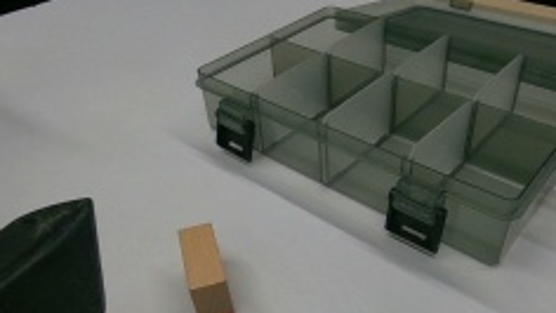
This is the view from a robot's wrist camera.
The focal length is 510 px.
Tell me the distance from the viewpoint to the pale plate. no pale plate in this image
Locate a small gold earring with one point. not in view
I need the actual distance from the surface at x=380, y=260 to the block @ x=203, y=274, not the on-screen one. 82 mm
